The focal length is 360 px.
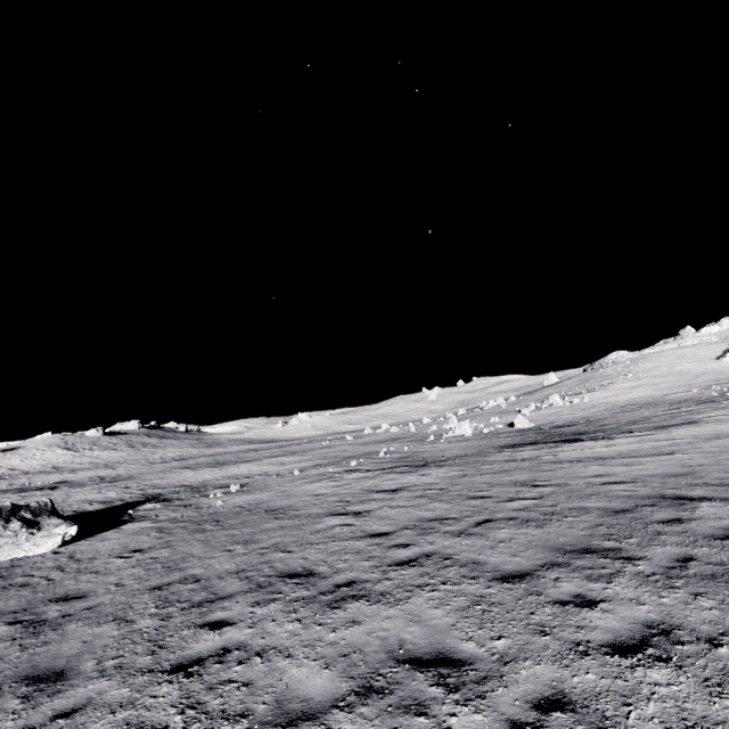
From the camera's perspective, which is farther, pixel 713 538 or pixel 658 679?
pixel 713 538

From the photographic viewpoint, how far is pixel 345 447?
138ft

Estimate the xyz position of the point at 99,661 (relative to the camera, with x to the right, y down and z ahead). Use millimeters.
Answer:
(-4172, 4674, 5742)

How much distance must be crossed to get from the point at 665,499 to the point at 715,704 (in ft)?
23.0

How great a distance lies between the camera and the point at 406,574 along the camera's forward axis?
7.00 metres

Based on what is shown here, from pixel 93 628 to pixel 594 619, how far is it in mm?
8614

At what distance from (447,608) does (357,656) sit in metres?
1.58

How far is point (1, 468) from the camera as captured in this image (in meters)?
54.5

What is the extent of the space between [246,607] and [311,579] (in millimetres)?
1342

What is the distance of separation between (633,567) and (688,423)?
72.4 feet

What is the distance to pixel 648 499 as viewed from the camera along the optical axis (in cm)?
916

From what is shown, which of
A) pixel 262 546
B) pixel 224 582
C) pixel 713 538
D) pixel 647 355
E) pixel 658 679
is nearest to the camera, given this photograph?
pixel 658 679

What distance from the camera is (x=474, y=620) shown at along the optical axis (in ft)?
17.1

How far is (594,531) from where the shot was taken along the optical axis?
25.1 feet

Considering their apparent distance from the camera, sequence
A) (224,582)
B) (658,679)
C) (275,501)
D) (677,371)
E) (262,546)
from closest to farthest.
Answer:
(658,679), (224,582), (262,546), (275,501), (677,371)

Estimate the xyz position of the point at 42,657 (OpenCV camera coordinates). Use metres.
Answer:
(-5.42, 4.94, 6.14)

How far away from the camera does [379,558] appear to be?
26.3ft

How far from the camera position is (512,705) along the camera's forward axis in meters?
3.69

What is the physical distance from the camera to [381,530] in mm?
10023

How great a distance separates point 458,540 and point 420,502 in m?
4.01

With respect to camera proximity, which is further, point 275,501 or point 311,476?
point 311,476

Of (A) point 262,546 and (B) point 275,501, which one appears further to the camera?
(B) point 275,501

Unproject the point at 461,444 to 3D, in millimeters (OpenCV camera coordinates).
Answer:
(7519, 6200, 28141)
